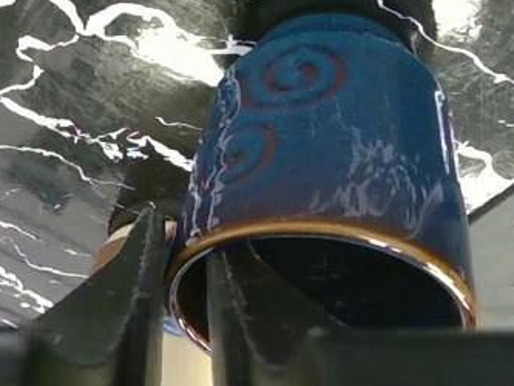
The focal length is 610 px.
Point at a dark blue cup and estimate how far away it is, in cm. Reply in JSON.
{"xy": [323, 172], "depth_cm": 12.1}
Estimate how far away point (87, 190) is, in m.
0.241
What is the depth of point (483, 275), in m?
0.226
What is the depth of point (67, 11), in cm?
18.2
